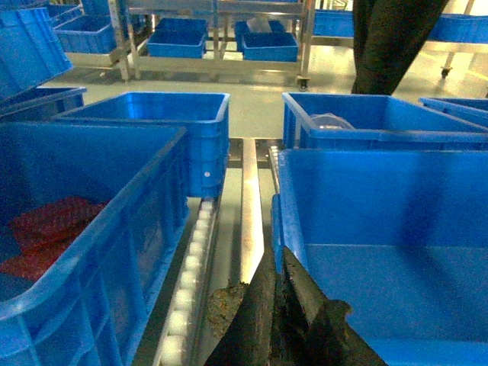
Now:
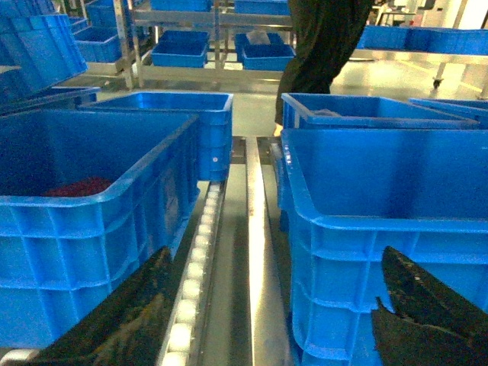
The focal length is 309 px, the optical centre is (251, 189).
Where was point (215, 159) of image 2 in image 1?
[207, 174]
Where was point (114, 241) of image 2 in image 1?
[55, 342]
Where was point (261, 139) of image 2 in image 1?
[260, 141]
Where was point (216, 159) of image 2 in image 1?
[208, 174]
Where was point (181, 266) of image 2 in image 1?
[165, 310]
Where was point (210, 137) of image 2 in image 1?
[201, 151]
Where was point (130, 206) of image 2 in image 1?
[77, 291]
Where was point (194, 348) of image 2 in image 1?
out of view
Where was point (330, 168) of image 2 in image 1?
[335, 193]
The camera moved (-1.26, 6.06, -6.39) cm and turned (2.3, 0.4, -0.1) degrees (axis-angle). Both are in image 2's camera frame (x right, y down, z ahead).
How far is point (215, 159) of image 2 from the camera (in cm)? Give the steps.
Same point in image 1: (207, 174)
Lens distortion: small
Without the rotation = (207, 174) rotated by (-2.3, -0.4, 0.1) degrees = (205, 186)
Shift in y = 186 − 159 = 27 px
Pixels from centre = 186 − 189 = -3 px
Depth = (focal length × move down − pixels from centre × move ahead) / shift = (309 × 6.06 − (-3) × (-6.39)) / 27 = (1872.54 − 19.17) / 27 = 1853.37 / 27 = 68.6 cm
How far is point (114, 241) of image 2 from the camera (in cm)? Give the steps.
Same point in image 1: (55, 342)
Lens distortion: small
Without the rotation = (55, 342) rotated by (-2.3, -0.4, 0.1) degrees = (47, 358)
Shift in y = 358 − 241 = 117 px
Pixels from centre = 358 − 189 = 169 px
Depth = (focal length × move down − pixels from centre × move ahead) / shift = (309 × 6.06 − 169 × (-6.39)) / 117 = (1872.54 − (-1079.91)) / 117 = 2952.45 / 117 = 25.2 cm
